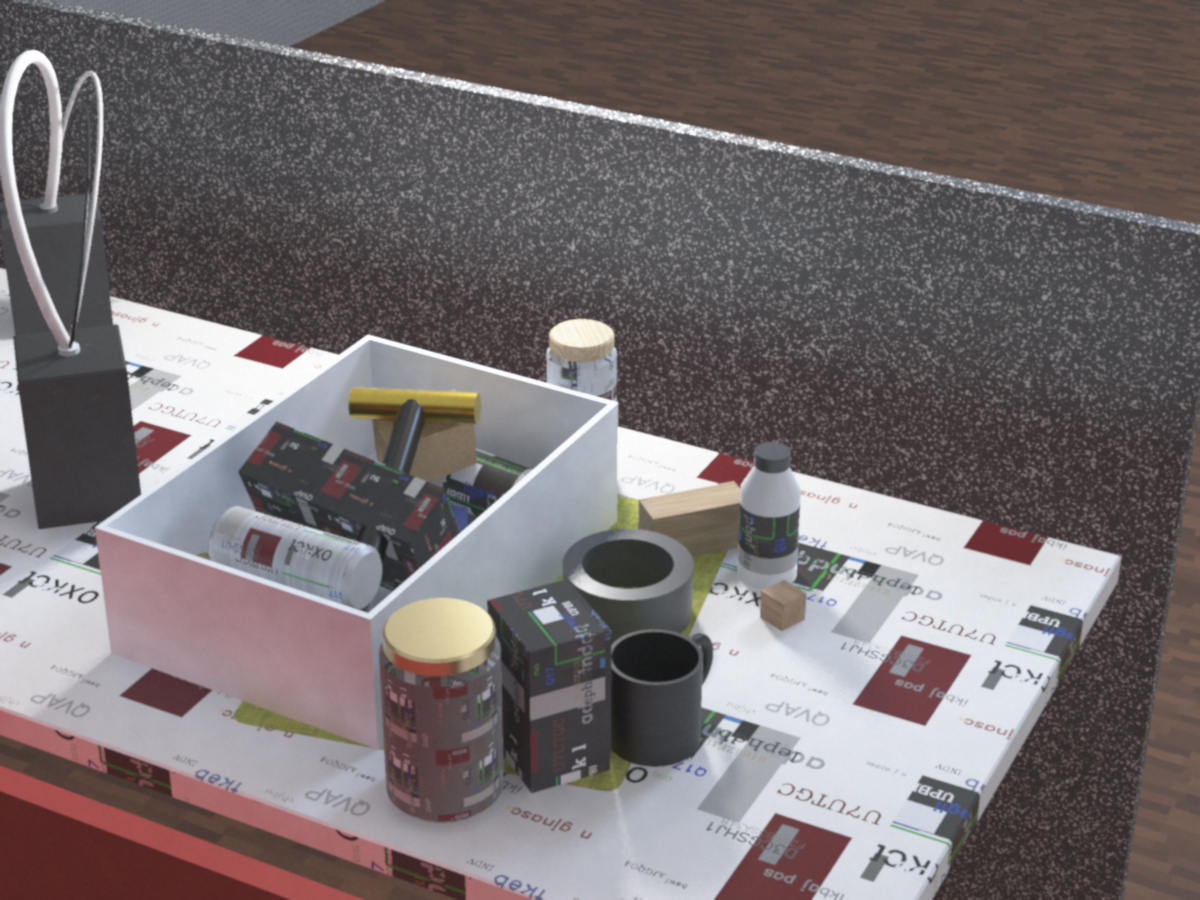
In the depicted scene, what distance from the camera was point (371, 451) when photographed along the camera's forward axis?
2.12m

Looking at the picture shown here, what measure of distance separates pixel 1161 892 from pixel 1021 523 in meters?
0.73

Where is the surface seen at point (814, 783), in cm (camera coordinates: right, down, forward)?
(16.1, 25.0, 169.9)

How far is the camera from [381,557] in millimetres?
1807

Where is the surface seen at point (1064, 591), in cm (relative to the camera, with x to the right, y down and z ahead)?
(39.4, 12.0, 192.5)

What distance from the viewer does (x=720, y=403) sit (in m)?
2.32

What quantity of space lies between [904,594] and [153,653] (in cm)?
62.5

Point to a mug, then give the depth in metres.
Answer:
[658,695], 1.682 metres

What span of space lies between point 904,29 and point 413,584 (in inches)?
153.83

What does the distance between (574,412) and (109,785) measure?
3.899 ft

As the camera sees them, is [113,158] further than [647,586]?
Yes

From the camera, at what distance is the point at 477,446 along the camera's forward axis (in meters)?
2.06

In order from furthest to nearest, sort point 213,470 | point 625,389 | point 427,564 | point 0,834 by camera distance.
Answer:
point 625,389, point 213,470, point 427,564, point 0,834

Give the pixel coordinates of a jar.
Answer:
(441, 709)

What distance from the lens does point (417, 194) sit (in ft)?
7.83

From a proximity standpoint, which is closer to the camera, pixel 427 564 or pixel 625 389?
pixel 427 564

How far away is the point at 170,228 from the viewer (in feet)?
8.44

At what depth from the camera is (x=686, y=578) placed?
1.85 metres

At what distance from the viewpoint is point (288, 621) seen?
171.8 cm
